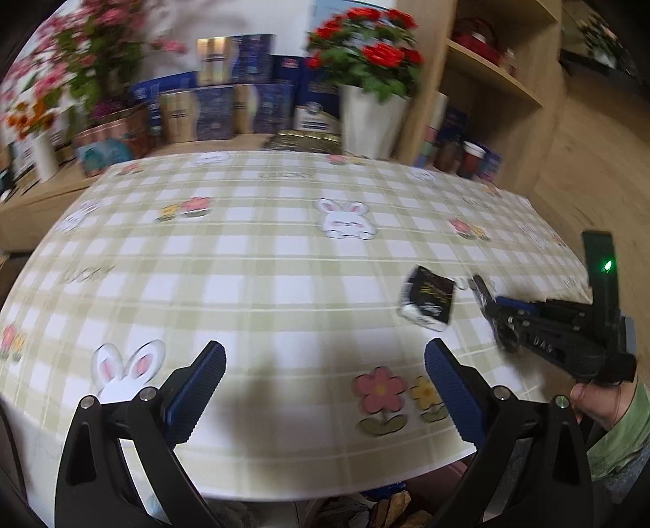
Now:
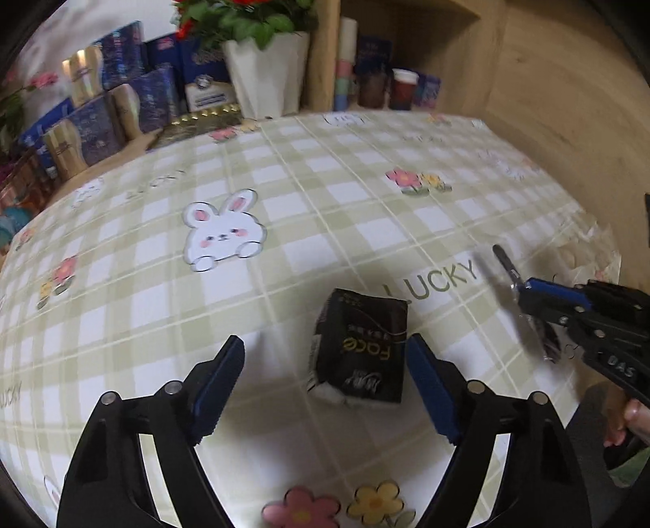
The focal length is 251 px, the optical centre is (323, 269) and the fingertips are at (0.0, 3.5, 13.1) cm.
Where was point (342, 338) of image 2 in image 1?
[421, 286]
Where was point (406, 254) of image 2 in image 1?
[456, 265]
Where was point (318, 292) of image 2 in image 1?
[406, 268]
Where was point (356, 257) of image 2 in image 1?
[428, 258]
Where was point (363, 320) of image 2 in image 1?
[433, 282]
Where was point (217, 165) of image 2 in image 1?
[335, 180]
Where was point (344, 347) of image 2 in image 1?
[421, 290]
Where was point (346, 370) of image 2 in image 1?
[424, 300]
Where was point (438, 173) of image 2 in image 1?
[483, 229]
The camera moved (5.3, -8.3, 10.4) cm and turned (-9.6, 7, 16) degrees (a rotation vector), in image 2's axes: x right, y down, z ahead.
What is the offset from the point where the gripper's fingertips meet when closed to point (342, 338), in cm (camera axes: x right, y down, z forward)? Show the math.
Match in image 1: (421, 286)
Lens distortion: small
With the camera's turn undone = (421, 286) rotated by (9.6, -7, -16) degrees = (383, 222)
Parallax in y = 222 - 338 = -116 px
Pixels from centre = 222 - 269 = -47 px
Depth = (focal length * move down - pixels from centre * move ahead) / parallax = (251 * (-8.3) - (-47) * 10.4) / (-116) = (-2083.3 - (-488.8)) / (-116) = -1594.5 / (-116) = 13.7 cm
Right of the camera = (x - centre x) * depth / focal length = (342 - 323) * 13.7 / 251 = 1.0 cm
Down from the camera = (y - centre y) * depth / focal length = (338 - 269) * 13.7 / 251 = 3.8 cm
From the fingertips = (right, down, depth) - fingertips = (1.0, 3.8, 13.7) - (0.0, 3.5, 13.1) = (1.0, 0.3, 0.6) cm
If I closed now, would that point be between the fingertips? maybe
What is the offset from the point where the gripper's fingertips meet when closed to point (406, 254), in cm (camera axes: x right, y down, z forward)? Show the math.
Match in image 1: (456, 265)
Lens distortion: too large to triangulate
Depth by eye ~ 19.5 cm
Right of the camera ~ 6.7 cm
Down from the camera ~ -1.3 cm
From the fingertips = (right, down, depth) - fingertips = (6.7, -1.3, 19.5) - (0.0, 3.5, 13.1) = (6.7, -4.8, 6.4) cm
If I closed now, would that point be between the fingertips? no
